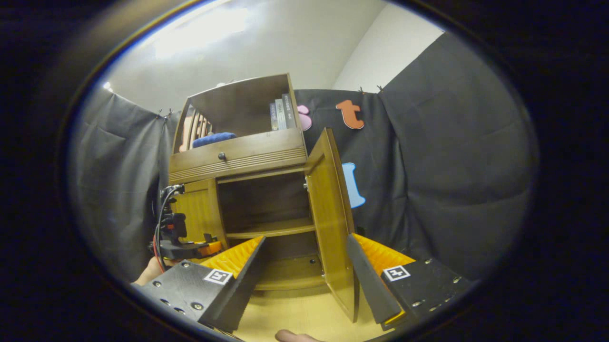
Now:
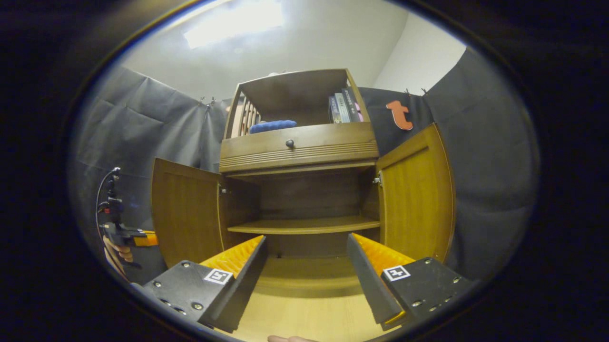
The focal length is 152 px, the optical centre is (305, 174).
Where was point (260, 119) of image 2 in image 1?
[211, 130]
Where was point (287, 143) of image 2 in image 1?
[219, 156]
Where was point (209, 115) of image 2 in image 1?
[166, 127]
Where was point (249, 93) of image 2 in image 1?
[197, 105]
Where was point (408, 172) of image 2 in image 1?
[319, 178]
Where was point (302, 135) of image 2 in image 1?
[236, 146]
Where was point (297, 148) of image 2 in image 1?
[230, 160]
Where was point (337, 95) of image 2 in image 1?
[277, 101]
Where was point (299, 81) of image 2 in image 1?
[243, 90]
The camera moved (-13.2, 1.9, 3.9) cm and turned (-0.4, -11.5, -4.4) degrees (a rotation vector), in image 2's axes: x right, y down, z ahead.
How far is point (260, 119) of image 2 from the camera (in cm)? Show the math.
Match in image 1: (211, 130)
Lens distortion: too large to triangulate
Depth ≈ 97.1 cm
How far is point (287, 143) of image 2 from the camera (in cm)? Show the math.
Match in image 1: (219, 156)
Lens distortion: too large to triangulate
Depth ≈ 47.6 cm
